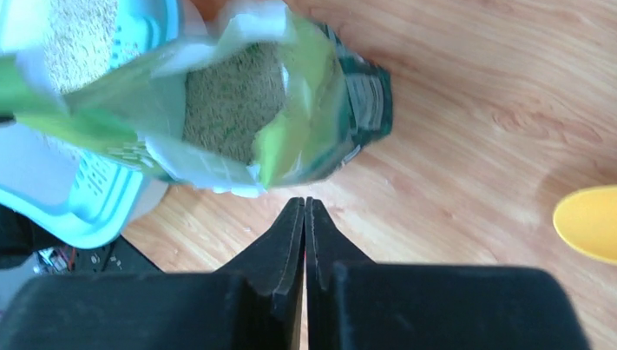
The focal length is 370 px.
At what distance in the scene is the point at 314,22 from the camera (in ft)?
1.262

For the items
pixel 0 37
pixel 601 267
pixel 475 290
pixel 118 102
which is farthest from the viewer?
pixel 0 37

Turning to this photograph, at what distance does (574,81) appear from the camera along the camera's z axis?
304 mm

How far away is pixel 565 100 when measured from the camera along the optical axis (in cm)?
30.8

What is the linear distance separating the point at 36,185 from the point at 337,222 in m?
0.377

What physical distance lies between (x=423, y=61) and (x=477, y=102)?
2.45 inches

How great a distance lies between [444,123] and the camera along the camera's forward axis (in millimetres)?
345

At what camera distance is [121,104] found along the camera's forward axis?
5.57 inches

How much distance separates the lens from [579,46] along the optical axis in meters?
0.300

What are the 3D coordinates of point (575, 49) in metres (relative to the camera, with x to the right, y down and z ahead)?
(0.219, -0.103, 0.301)

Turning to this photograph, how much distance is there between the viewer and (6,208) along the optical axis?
46.3cm

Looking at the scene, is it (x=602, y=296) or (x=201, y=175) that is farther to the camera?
(x=602, y=296)

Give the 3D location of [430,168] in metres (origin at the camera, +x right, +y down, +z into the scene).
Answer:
(0.116, -0.007, 0.354)

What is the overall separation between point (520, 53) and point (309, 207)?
28.5 cm

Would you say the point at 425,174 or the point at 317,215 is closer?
the point at 317,215

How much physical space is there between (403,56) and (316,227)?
0.956 feet

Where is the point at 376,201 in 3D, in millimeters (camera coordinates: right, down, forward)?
(68, 26, 378)

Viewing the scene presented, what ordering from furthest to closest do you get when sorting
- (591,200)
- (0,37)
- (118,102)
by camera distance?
1. (0,37)
2. (591,200)
3. (118,102)

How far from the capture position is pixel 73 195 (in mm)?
395

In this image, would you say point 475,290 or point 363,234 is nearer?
point 475,290

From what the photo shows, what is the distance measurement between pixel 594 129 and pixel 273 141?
0.956 feet

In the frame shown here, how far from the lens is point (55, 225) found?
0.398m
